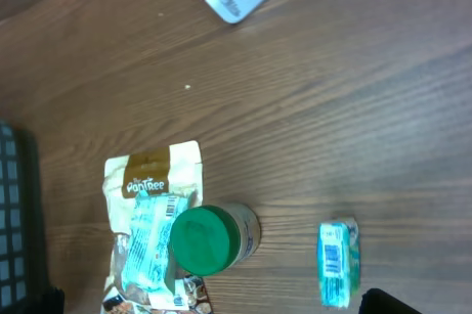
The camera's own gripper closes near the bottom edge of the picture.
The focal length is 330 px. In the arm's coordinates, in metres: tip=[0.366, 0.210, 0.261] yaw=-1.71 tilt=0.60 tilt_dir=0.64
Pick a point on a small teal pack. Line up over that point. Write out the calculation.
Small teal pack: pixel (338, 247)
Going straight down, the gripper lands at: (336, 213)
Gap right in the picture ~ 0.008 m
Gap up in the picture ~ -0.023 m
Picture right, in the arm's axes = (cos(yaw), sin(yaw)) = (cos(-1.71), sin(-1.71)) = (-0.139, -0.990)
Picture up, in the arm's axes = (-sin(yaw), cos(yaw)) = (0.990, -0.139)
Move = gap right * picture right + gap up * picture up = 0.008 * (-0.139, -0.990) + (-0.023) * (0.990, -0.139) = (-0.024, -0.005) m
Goal = tip + move = (0.366, 0.210) + (-0.024, -0.005) = (0.342, 0.205) m
Length of the move = sqrt((-0.024)**2 + (-0.005)**2) = 0.025 m
Lined up before the move (within 0.02 m)? 0.025 >= 0.02, so no
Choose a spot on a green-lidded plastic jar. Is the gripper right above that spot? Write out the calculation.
Green-lidded plastic jar: pixel (215, 230)
Going straight down, the gripper lands at: (336, 213)
Gap right in the picture ~ -0.096 m
Gap up in the picture ~ -0.012 m
Picture right, in the arm's axes = (cos(yaw), sin(yaw)) = (cos(-1.71), sin(-1.71)) = (-0.139, -0.990)
Picture up, in the arm's axes = (-sin(yaw), cos(yaw)) = (0.990, -0.139)
Move = gap right * picture right + gap up * picture up = -0.096 * (-0.139, -0.990) + (-0.012) * (0.990, -0.139) = (0.001, 0.097) m
Goal = tip + move = (0.366, 0.210) + (0.001, 0.097) = (0.367, 0.307) m
Length of the move = sqrt(0.001**2 + 0.097**2) = 0.097 m
Lined up (within 0.02 m)? 0.097 >= 0.02, so no
